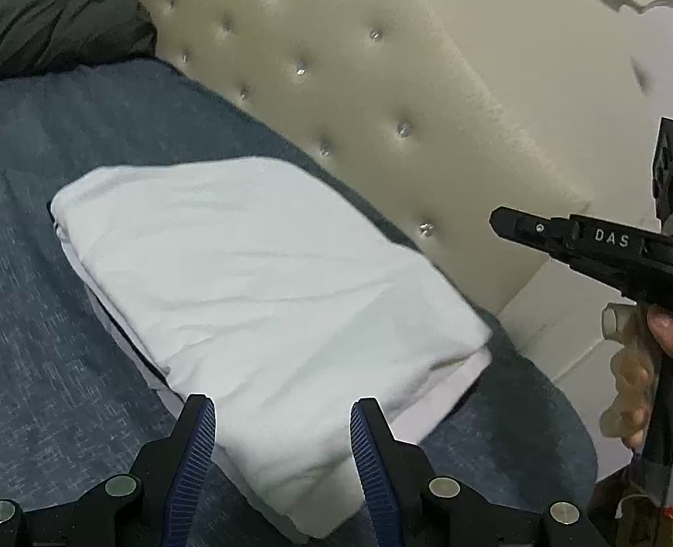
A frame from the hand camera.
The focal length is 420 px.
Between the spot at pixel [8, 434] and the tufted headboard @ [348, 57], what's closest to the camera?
The spot at pixel [8, 434].
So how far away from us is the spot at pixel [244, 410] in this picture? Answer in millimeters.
206 mm.
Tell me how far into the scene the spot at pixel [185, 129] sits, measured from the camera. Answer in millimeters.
606 mm.
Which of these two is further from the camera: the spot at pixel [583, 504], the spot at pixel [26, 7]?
The spot at pixel [26, 7].
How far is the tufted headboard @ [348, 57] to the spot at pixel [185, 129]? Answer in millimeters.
279 mm.
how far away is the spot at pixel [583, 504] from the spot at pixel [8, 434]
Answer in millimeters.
593 mm.
